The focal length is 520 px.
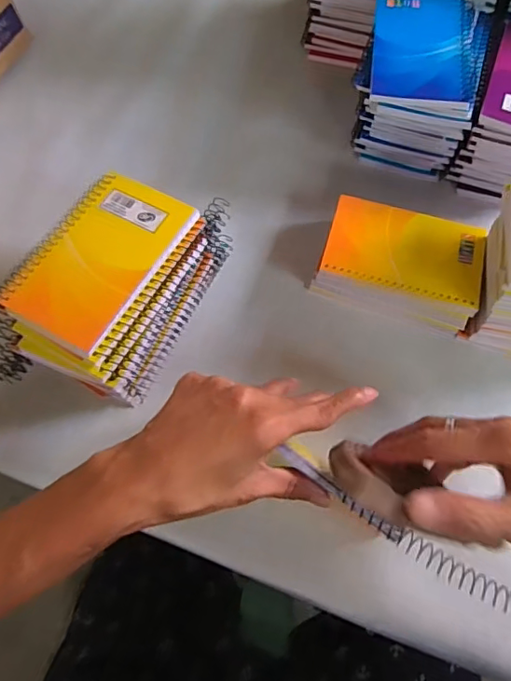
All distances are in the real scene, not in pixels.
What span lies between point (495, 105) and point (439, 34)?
83mm

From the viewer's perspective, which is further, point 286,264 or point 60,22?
point 60,22

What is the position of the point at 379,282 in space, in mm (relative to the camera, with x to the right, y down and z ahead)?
(103, -48, 421)

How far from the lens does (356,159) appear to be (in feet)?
1.707

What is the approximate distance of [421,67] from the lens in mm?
403

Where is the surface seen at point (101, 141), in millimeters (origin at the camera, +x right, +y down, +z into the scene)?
(-165, -214, 546)

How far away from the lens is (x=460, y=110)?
1.305 ft

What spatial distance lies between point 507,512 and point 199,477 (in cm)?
16.2

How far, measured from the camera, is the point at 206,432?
303 millimetres

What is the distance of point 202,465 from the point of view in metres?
0.299

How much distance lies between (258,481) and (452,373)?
0.659 ft

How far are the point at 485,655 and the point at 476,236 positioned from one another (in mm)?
304

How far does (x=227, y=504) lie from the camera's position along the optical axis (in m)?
0.315

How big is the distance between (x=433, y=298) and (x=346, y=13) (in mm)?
329

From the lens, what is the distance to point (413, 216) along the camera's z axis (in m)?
0.438

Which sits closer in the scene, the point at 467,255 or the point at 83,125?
the point at 467,255

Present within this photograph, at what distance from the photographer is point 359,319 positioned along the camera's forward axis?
45.7 centimetres

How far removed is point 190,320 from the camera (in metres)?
0.450

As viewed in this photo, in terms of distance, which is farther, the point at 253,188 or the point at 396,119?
the point at 253,188

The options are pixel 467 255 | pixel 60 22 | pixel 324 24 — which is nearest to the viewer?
pixel 467 255

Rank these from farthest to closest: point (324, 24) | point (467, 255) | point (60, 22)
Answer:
point (60, 22) → point (324, 24) → point (467, 255)

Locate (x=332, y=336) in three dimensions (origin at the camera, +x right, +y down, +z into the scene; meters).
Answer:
(0.068, -0.005, 0.456)

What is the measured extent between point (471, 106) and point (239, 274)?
0.242 m
